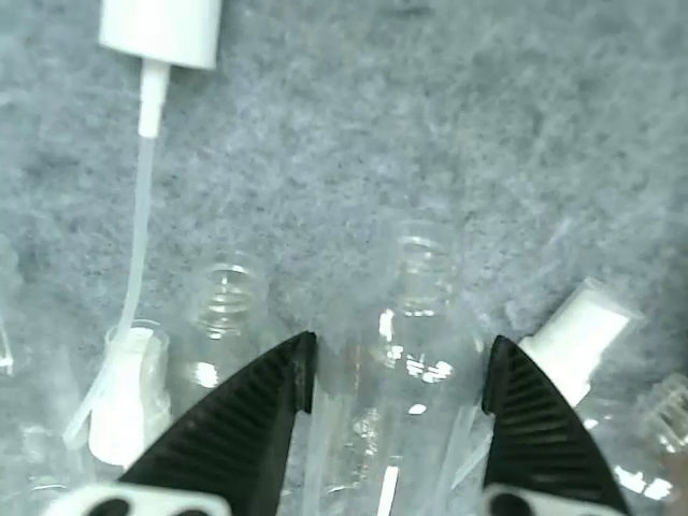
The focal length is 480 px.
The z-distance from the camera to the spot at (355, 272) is 0.139 meters.
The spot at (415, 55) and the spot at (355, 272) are 0.059 meters apart.
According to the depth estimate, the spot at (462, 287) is 0.140 meters from the camera.
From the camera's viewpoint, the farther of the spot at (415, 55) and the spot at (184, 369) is the spot at (184, 369).
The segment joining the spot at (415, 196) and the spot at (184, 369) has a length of 0.092 meters.
